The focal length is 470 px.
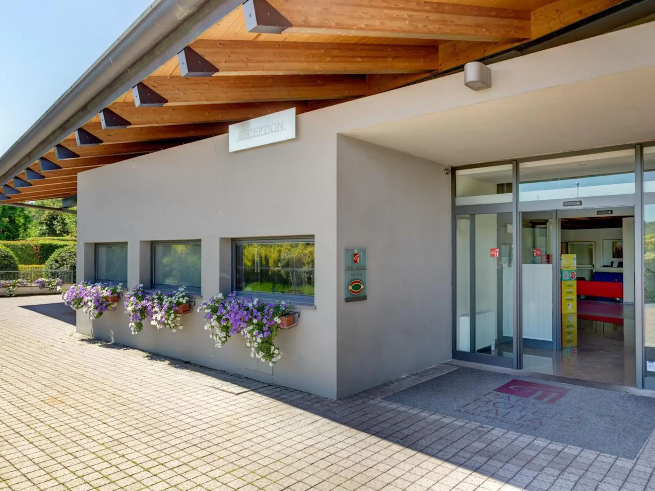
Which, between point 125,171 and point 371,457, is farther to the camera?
point 125,171

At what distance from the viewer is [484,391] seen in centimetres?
559

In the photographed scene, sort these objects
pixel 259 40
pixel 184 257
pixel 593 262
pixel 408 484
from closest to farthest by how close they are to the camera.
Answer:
pixel 408 484 < pixel 259 40 < pixel 184 257 < pixel 593 262

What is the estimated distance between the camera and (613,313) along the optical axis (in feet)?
38.8

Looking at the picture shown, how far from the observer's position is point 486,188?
23.3ft

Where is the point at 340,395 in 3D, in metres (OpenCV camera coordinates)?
(0.15, 1.69, 5.33)

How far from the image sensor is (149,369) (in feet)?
22.6

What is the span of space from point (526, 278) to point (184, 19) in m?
6.72

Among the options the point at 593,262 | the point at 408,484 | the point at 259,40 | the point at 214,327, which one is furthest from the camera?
the point at 593,262

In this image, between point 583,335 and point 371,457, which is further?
point 583,335

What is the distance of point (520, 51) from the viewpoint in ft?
17.3

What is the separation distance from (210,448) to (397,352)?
9.36 ft

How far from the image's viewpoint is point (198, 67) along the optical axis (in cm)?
429

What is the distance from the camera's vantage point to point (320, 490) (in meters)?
3.30

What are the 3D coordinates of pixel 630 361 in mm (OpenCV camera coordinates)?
(4604, 1757, 7067)

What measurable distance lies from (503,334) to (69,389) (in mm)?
5925

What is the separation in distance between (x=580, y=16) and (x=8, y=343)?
33.7 ft

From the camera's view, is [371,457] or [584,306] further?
[584,306]

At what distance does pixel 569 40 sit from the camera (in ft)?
16.2

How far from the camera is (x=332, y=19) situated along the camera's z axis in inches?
143

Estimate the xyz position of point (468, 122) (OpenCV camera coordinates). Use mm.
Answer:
(1462, -1278, 4846)

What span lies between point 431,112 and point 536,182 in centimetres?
274

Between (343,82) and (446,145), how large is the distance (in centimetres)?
150
